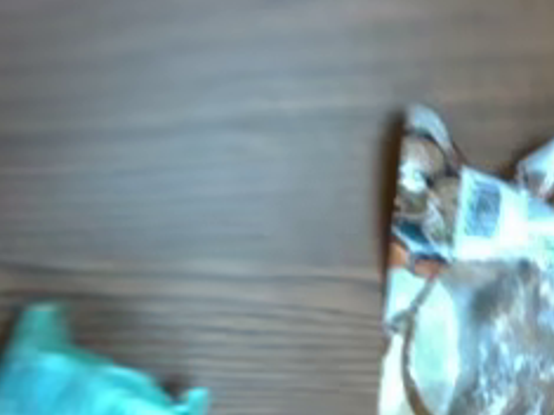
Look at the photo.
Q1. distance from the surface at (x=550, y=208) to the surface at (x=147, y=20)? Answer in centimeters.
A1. Around 19.3 centimeters

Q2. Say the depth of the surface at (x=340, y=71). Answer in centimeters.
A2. Around 33.3 centimeters

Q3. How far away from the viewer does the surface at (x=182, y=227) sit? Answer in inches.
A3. Around 12.5 inches

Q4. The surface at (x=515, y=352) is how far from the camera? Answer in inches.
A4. Around 13.6 inches

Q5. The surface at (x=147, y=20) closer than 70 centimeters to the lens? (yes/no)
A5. Yes

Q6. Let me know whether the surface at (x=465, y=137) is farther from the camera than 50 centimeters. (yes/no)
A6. No

